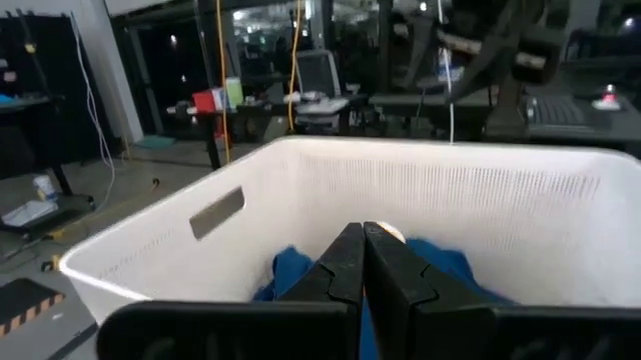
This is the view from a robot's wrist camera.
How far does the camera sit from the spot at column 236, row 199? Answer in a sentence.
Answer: From where the picture was taken, the spot at column 236, row 199 is about 0.356 metres away.
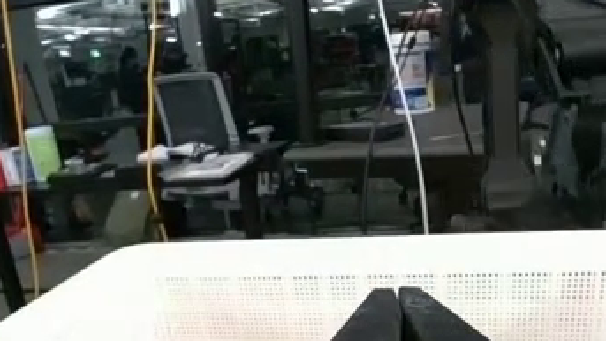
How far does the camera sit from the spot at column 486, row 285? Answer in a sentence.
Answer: From where the picture was taken, the spot at column 486, row 285 is about 0.372 metres away.
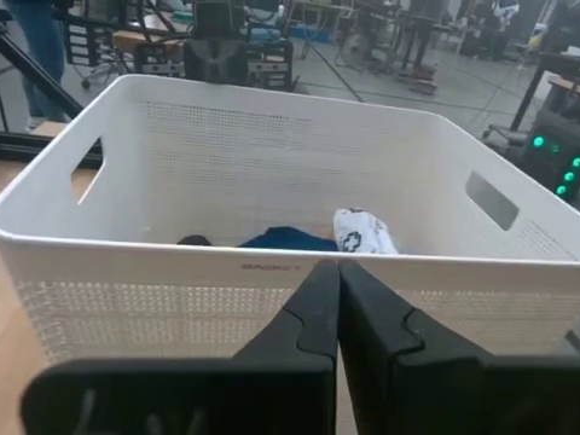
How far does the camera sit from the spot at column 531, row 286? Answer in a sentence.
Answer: From where the picture was taken, the spot at column 531, row 286 is about 0.224 metres away.
